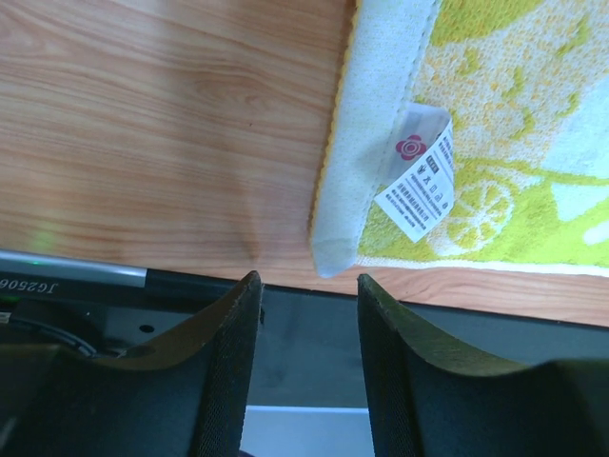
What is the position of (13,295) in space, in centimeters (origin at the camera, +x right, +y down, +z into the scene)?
(-11.3, 2.4, 13.9)

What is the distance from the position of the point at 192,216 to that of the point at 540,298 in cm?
18.1

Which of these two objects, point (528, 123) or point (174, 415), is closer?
point (174, 415)

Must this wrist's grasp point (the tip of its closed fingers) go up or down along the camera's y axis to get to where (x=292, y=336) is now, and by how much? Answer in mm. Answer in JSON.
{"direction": "down", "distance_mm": 33}

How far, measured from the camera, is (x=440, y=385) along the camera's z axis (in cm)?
5.3

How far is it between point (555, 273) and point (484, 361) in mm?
145

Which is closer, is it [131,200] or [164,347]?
[164,347]

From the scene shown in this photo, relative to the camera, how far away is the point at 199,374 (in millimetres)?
67

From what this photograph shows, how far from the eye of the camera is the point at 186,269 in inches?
5.90

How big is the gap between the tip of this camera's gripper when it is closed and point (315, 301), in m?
0.026

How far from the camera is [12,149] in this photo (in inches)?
4.14

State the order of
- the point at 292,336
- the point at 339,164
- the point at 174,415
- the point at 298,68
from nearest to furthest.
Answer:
the point at 174,415 < the point at 298,68 < the point at 339,164 < the point at 292,336

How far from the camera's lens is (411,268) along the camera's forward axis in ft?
0.541

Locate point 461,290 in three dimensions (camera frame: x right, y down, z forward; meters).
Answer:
(0.074, 0.029, 0.182)

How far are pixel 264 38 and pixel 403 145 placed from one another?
0.053 m

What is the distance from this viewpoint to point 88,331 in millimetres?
155

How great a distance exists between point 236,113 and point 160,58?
0.023 m

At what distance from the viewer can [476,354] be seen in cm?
7.3

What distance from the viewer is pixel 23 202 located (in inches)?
4.65

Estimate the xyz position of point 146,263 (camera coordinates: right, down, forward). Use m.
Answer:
(-0.065, 0.013, 0.145)

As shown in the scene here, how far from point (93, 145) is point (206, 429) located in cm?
8.5

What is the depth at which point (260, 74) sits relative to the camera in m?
0.098

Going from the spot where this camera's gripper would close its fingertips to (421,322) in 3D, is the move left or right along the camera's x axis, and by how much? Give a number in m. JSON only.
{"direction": "right", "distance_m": 0.030}

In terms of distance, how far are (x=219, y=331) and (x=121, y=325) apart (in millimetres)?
100

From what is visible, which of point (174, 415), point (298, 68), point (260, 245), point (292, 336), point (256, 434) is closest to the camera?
point (174, 415)

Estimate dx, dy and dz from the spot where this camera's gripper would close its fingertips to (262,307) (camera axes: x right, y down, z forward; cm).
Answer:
(-2.1, 1.5, 2.2)

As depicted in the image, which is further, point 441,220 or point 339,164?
point 441,220
